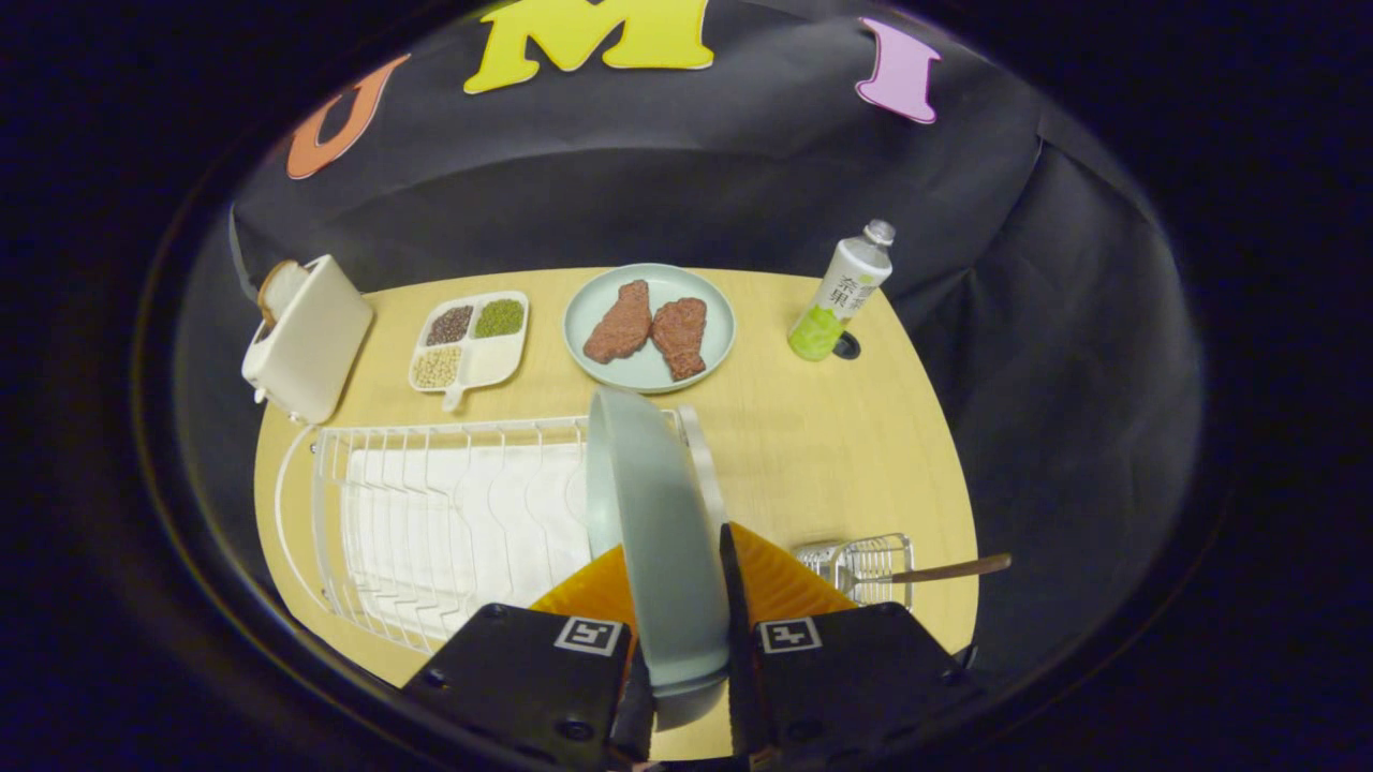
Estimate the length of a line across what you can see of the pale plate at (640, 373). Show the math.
True size ≈ 21.8 cm
Opposite edges: (563, 328), (734, 328)
Size in the image = 734 - 563 = 171 px
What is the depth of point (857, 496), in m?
0.333
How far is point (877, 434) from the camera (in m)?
0.384
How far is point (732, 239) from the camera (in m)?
0.572
